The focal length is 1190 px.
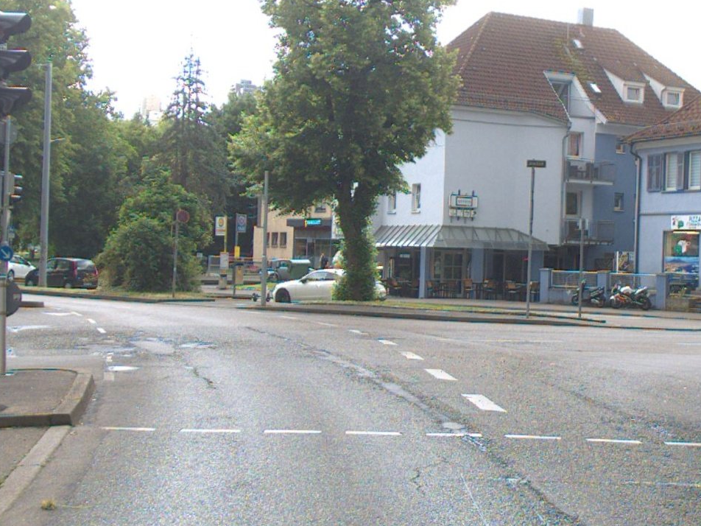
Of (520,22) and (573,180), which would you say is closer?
(573,180)

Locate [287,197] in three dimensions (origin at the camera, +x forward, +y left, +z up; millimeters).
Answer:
(38696, 2017, 2043)

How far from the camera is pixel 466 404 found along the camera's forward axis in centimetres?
1253

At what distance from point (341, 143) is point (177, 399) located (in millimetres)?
24971

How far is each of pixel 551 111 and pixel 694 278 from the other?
473 inches

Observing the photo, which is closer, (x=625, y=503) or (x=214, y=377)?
(x=625, y=503)

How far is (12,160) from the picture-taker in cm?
7035

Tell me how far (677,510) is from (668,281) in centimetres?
4189

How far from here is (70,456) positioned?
8.92 m

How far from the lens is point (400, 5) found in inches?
1536

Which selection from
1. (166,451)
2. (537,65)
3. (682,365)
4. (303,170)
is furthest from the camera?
(537,65)

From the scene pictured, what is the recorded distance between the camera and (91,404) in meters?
12.0

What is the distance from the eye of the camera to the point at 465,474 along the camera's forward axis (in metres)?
8.43

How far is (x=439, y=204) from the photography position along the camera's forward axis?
56.7 metres

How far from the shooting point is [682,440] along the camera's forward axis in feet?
34.0

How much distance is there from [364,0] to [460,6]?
14.5ft

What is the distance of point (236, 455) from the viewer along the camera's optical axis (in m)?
9.10

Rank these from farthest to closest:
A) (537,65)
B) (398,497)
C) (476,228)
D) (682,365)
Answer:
(537,65) > (476,228) > (682,365) > (398,497)

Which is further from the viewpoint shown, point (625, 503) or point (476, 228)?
point (476, 228)

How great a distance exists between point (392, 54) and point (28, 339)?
657 inches

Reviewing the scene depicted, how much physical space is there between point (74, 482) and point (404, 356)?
35.9 feet

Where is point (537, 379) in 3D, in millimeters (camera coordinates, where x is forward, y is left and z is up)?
(15705, -2489, -1482)

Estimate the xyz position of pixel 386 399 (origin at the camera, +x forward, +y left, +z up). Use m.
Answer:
(12.81, -0.39, -1.40)
